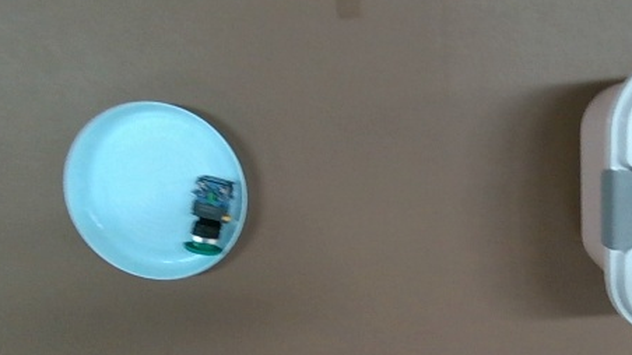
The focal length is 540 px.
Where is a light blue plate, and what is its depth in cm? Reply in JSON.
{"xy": [134, 161], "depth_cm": 56.2}
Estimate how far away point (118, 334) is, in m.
0.607
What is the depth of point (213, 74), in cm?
54.5
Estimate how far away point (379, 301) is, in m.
0.602
